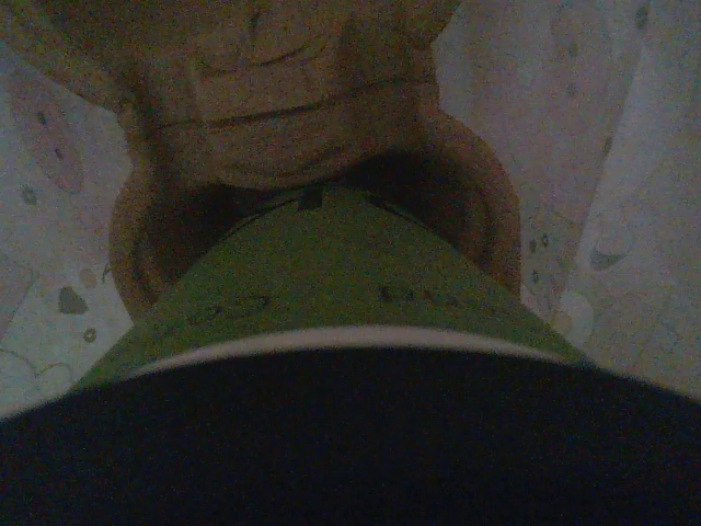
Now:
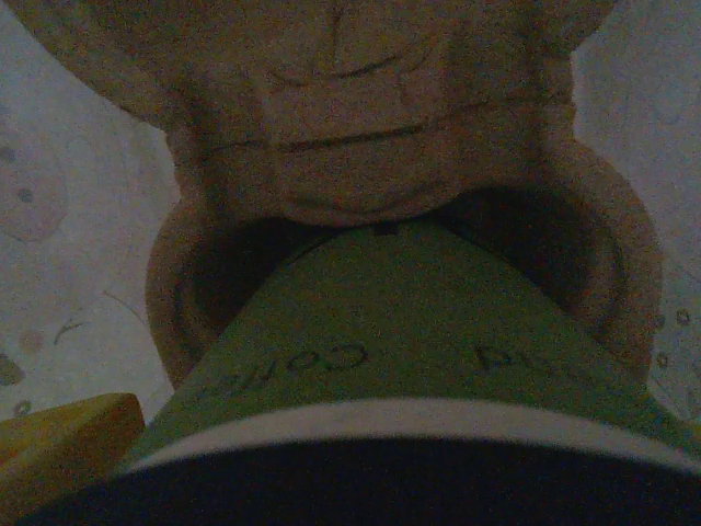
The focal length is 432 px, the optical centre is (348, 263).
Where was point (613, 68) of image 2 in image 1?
[472, 50]
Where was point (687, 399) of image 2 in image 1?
[555, 303]
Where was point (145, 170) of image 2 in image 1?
[116, 141]
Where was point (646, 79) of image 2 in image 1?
[497, 58]
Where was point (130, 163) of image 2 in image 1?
[104, 136]
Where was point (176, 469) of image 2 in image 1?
on the gripper
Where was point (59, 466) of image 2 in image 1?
on the gripper
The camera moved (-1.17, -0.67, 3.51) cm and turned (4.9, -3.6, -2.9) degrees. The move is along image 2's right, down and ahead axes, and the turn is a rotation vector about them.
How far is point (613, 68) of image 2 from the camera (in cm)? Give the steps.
Match in image 1: (472, 50)
Lens distortion: small
Without the rotation = (472, 50) rotated by (-4.9, 3.6, 2.9) degrees = (506, 97)
Disparity in x = 506 - 613 = -107 px
Pixels from centre = 506 - 348 = 158 px
Depth = (focal length · move right - pixels from centre · move ahead) / disparity = (432 · (-1.17) - 158 · 3.51) / (-107) = (-505.44 - 554.58) / (-107) = -1060.02 / (-107) = 9.9 cm
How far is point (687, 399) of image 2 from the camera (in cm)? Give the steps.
Match in image 1: (555, 303)
Lens distortion: small
Without the rotation = (555, 303) rotated by (-4.9, 3.6, 2.9) degrees = (589, 354)
Disparity in x = 589 - 687 = -98 px
Pixels from centre = 589 - 348 = 241 px
Depth = (focal length · move right - pixels from centre · move ahead) / disparity = (432 · (-1.17) - 241 · 3.51) / (-98) = (-505.44 - 845.91) / (-98) = -1351.35 / (-98) = 13.8 cm
